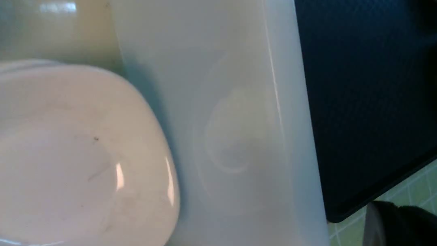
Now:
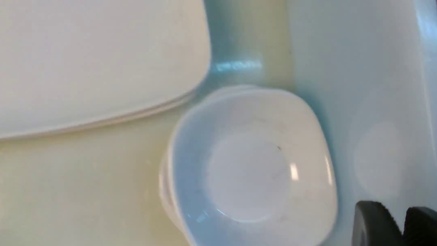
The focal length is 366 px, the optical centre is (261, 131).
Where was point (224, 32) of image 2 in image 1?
out of view
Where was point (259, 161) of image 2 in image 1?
[65, 162]
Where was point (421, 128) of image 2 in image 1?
[270, 120]
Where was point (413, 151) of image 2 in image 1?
[262, 147]
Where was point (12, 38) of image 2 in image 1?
out of view
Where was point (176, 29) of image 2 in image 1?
out of view
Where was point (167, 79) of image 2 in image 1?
out of view
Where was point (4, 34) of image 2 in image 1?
out of view
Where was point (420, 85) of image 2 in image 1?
[265, 61]
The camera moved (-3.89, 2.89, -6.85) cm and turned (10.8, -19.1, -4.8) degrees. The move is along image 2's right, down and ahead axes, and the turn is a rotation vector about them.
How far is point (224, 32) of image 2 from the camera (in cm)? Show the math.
Match in image 1: out of view, so can't triangulate
Depth ≈ 32.7 cm
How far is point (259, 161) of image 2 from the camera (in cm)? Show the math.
Match in image 1: (65, 162)
Lens distortion: small
Corrected for the turn = (65, 162) rotated by (-10.8, 19.1, 4.8) degrees = (195, 216)
Shift in x = 195 − 259 = -64 px
Pixels from centre = 195 − 261 = -66 px
Depth = (focal length × move right − pixels from centre × move ahead) ÷ shift = (366 × (-3.89) − (-66) × (-6.85)) ÷ (-64) = (-1423.74 − 452.1) ÷ (-64) = -1875.84 ÷ (-64) = 29.3 cm
